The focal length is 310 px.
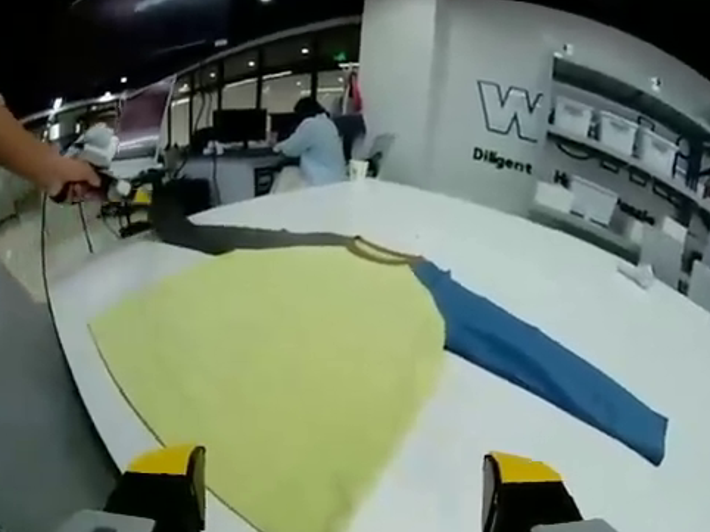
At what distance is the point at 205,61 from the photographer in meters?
4.063

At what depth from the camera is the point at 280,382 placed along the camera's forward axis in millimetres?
242

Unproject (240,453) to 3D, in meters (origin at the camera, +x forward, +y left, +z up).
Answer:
(0.176, 0.078, -0.127)

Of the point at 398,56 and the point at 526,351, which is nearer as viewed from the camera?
the point at 526,351

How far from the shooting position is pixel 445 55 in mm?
2274

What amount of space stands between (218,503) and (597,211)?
251.4 cm

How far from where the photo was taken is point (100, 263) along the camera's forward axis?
16.94 inches

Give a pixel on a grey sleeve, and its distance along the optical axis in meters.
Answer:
(239, 238), 0.541 meters

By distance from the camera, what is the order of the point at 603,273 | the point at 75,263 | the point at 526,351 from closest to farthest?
1. the point at 526,351
2. the point at 75,263
3. the point at 603,273

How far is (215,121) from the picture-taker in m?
2.521

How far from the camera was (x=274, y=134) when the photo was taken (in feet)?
12.208

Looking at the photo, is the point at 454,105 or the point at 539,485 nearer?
the point at 539,485

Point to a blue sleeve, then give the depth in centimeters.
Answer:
(541, 363), 28.4 centimeters

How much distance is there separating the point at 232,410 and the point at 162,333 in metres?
0.135

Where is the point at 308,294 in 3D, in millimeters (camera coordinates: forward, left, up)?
(376, 56, -34)

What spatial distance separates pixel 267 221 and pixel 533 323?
53.6cm

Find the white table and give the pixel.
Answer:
[673,326]

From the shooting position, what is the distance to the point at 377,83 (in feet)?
8.056

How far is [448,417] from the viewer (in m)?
0.224

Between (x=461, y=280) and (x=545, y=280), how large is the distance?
0.665ft
